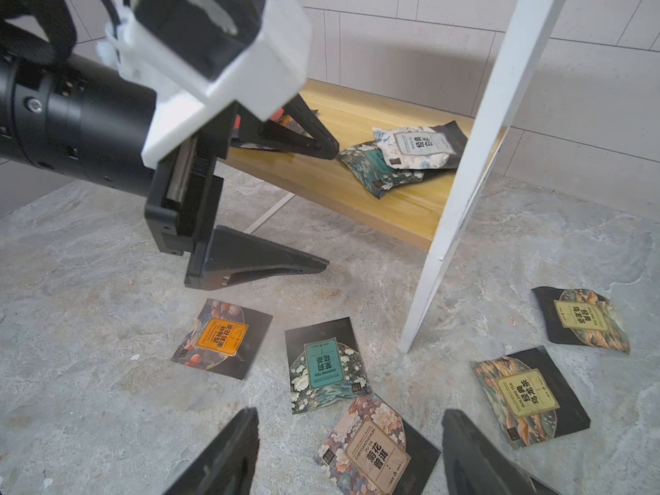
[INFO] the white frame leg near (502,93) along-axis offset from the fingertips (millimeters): 76
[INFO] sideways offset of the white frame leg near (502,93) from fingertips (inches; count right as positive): 2.6
